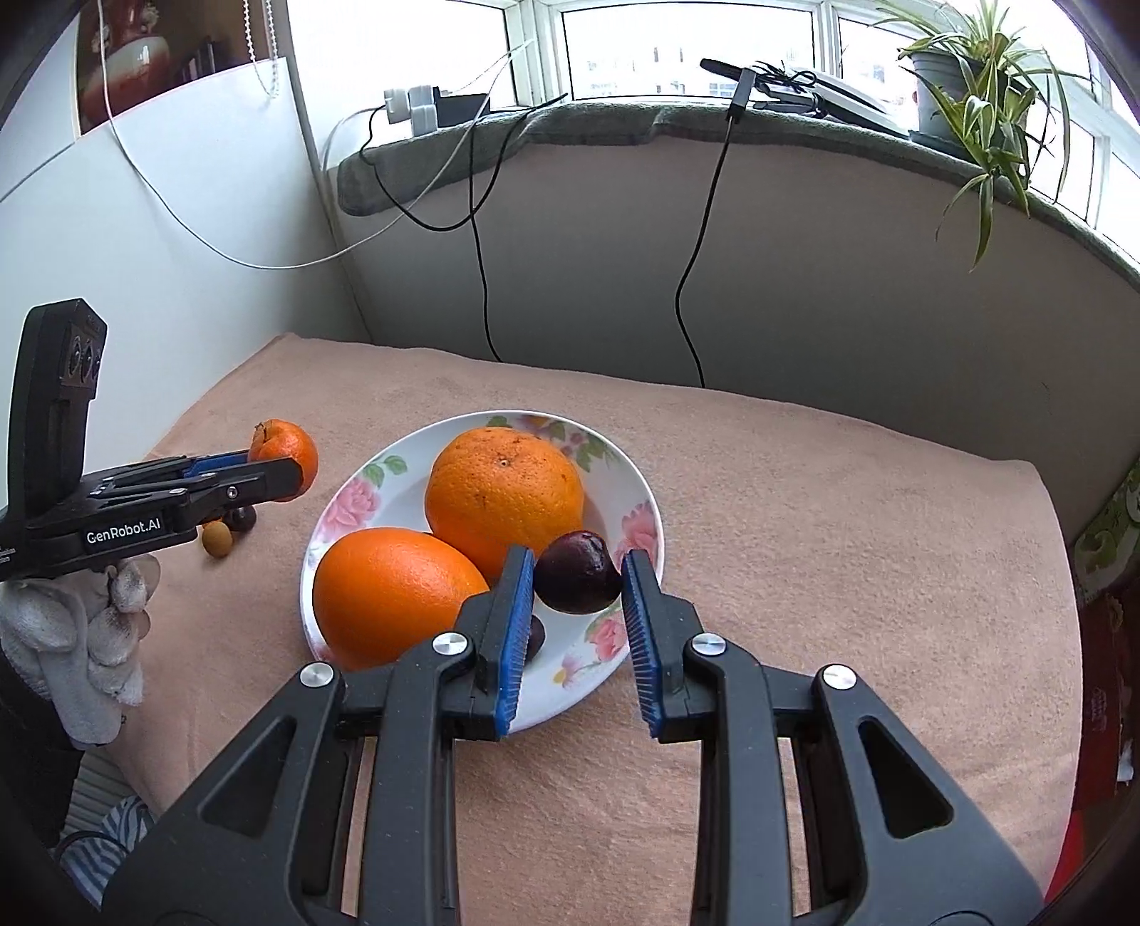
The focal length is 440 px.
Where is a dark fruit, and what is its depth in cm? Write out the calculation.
Pixel: (576, 577)
Opposite edges: (557, 538), (590, 612)
Apparent size = √((590 − 557)² + (612 − 538)²) = 81 px
True size ≈ 2.3 cm
Distance from the camera = focal length × true size ÷ apparent size = 440 × 2.3 ÷ 81 = 12.5 cm
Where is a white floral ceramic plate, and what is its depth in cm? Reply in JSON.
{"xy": [579, 654], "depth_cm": 16.0}
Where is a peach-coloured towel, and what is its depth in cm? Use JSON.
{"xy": [821, 538], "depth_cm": 20.3}
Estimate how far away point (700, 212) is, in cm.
32.7
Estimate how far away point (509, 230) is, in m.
0.406
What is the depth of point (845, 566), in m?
0.189
